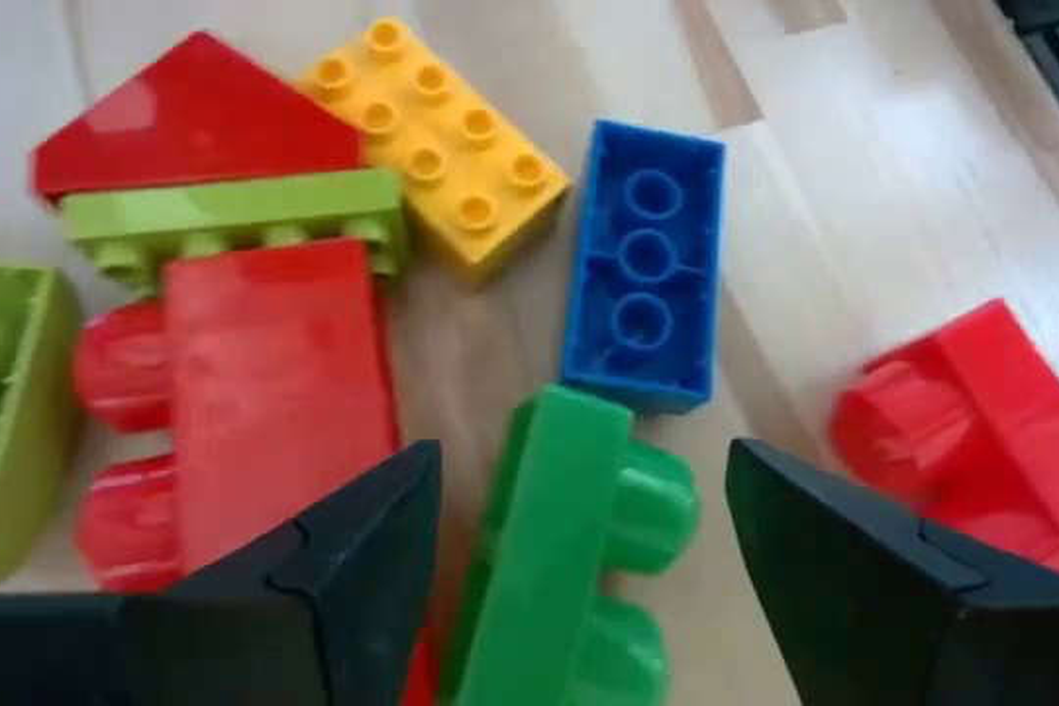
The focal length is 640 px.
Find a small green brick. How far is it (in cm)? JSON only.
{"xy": [144, 226], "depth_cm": 12.2}
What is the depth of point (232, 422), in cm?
11.4
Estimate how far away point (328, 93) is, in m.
0.144
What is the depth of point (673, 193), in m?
0.149
